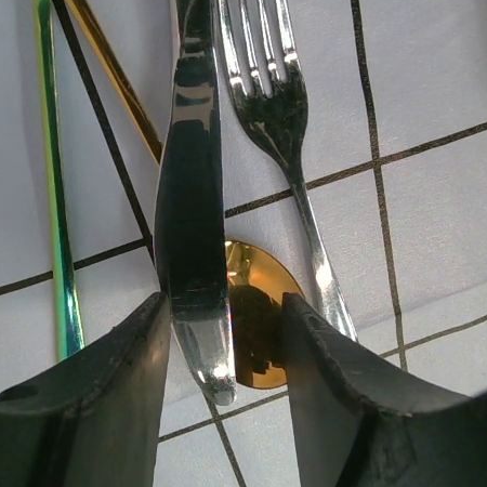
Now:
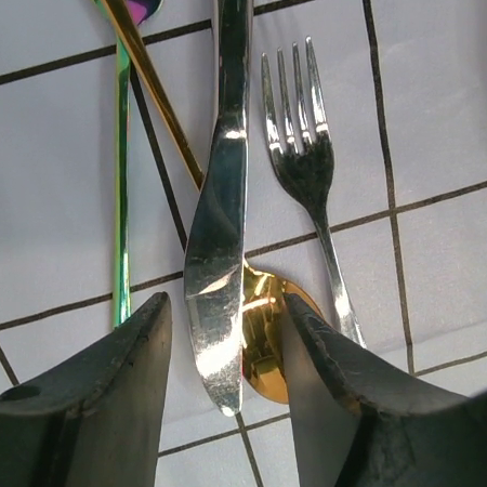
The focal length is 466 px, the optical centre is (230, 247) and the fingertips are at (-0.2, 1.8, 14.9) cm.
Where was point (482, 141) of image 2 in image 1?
[475, 76]
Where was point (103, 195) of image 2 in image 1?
[30, 151]
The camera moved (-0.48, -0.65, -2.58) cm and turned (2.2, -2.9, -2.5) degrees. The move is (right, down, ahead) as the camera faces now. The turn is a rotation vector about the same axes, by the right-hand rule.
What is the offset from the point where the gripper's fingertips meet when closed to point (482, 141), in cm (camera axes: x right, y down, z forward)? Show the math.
Match in image 1: (475, 76)
Lens distortion: small
With the camera's turn undone = (475, 76) rotated by (-2.2, 2.9, 2.5) degrees = (510, 103)
Shift in y = 103 − 141 = -38 px
Pixels from centre = 103 − 247 = -144 px
Depth = (focal length × move down − pixels from centre × move ahead) / shift = (466 × (-0.65) − (-144) × (-2.58)) / (-38) = (-302.9 − 371.52) / (-38) = -674.42 / (-38) = 17.7 cm
Right of the camera = (x − centre x) × depth / focal length = (482 − 230) × 17.7 / 466 = 9.6 cm
Down from the camera = (y − centre y) × depth / focal length = (141 − 247) × 17.7 / 466 = -4.0 cm
From the fingertips = (right, down, depth) − fingertips = (9.6, -4.0, 17.7) − (-0.2, 1.8, 14.9) = (9.8, -5.8, 2.8) cm
Would closing now pinch that exact spot? no
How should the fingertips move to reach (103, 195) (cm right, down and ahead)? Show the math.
Match in image 1: (30, 151)
Lens distortion: small
With the camera's turn undone = (30, 151) rotated by (-2.2, 2.9, 2.5) degrees = (63, 163)
Shift in x = 63 − 103 = -40 px
Pixels from centre = 63 − 230 = -167 px
Depth = (focal length × move right − pixels from centre × move ahead) / shift = (466 × (-0.48) − (-167) × (-2.58)) / (-40) = (-223.68 − 430.86) / (-40) = -654.54 / (-40) = 16.4 cm
Right of the camera = (x − centre x) × depth / focal length = (103 − 230) × 16.4 / 466 = -4.5 cm
Down from the camera = (y − centre y) × depth / focal length = (195 − 247) × 16.4 / 466 = -1.8 cm
From the fingertips = (right, down, depth) − fingertips = (-4.5, -1.8, 16.4) − (-0.2, 1.8, 14.9) = (-4.3, -3.6, 1.5) cm
Would closing now pinch that exact spot? no
